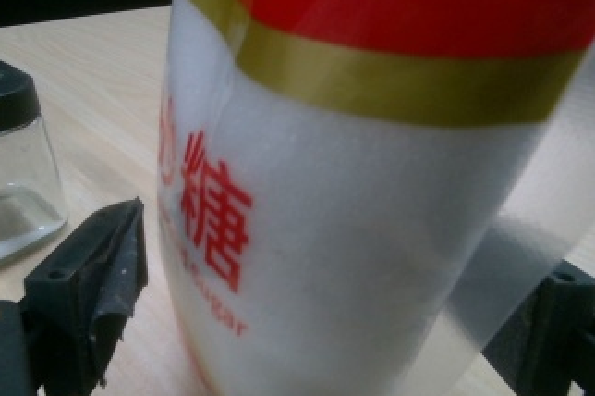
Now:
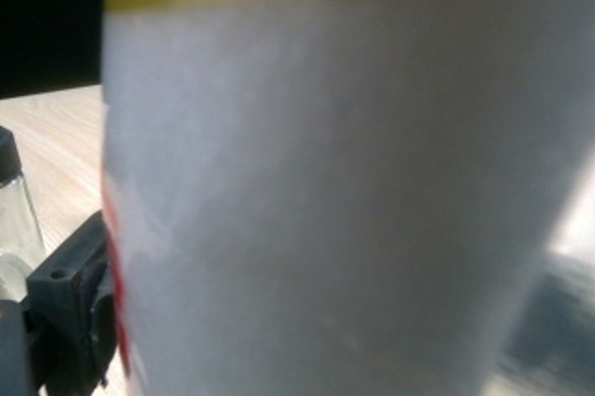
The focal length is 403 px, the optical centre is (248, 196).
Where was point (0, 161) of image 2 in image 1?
[22, 104]
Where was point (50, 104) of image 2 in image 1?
[37, 36]
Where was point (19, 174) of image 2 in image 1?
[38, 116]
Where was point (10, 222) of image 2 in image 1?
[29, 159]
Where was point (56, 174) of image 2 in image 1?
[51, 111]
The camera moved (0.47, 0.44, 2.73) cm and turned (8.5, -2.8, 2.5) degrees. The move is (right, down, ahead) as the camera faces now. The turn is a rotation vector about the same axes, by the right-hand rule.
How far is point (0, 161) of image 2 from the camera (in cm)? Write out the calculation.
Match in image 1: (22, 104)
Lens distortion: small
Corrected for the turn = (22, 104) rotated by (-8.5, 2.8, -2.5) degrees = (49, 176)
Shift in x = 49 - 0 = 49 px
Pixels from centre = 49 - 248 = -199 px
Depth = (focal length · move right - pixels from centre · move ahead) / shift = (403 · 0.47 - (-199) · 2.73) / 49 = (189.41 - (-543.27)) / 49 = 732.68 / 49 = 15.0 cm
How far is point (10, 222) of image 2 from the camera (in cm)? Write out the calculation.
Match in image 1: (29, 159)
Lens distortion: small
Corrected for the turn = (29, 159) rotated by (-8.5, 2.8, -2.5) degrees = (54, 228)
Shift in x = 54 - 10 = 44 px
Pixels from centre = 54 - 248 = -194 px
Depth = (focal length · move right - pixels from centre · move ahead) / shift = (403 · 0.47 - (-194) · 2.73) / 44 = (189.41 - (-529.62)) / 44 = 719.03 / 44 = 16.3 cm
